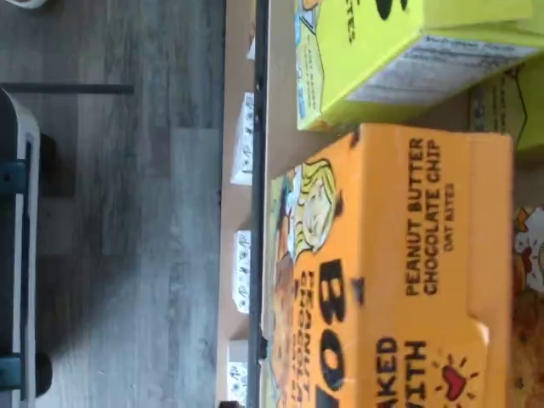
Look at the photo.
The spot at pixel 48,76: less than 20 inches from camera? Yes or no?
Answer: No
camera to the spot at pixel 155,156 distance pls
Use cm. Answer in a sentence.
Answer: The distance from the camera to the spot at pixel 155,156 is 99.2 centimetres.
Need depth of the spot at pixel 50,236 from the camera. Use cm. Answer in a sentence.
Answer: Seen from the camera, the spot at pixel 50,236 lies at a depth of 95.5 centimetres.
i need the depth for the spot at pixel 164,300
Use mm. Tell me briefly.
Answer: The spot at pixel 164,300 sits 978 millimetres from the camera.
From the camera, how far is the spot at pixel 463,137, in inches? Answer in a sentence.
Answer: From the lens, the spot at pixel 463,137 is about 6.3 inches away.
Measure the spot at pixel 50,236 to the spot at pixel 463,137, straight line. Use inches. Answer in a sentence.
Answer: Measured point to point, the spot at pixel 50,236 and the spot at pixel 463,137 are 36.6 inches apart.
